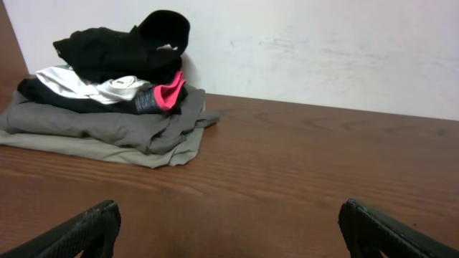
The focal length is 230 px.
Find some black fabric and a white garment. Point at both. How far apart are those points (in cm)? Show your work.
Black fabric: pixel (107, 54), depth ≈ 39.7 cm
White garment: pixel (115, 90), depth ≈ 37.6 cm
Gap across the image ≈ 7.1 cm
Depth gap = 39.7 − 37.6 = 2.1 cm
Straight-line distance = √(gap across the image² + depth gap²) = √(7.1² + 2.1²) = 7.4 cm
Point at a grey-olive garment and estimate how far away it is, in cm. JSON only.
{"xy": [148, 132], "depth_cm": 33.7}
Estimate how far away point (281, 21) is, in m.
0.536
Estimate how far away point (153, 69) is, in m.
0.403
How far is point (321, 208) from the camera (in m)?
0.323
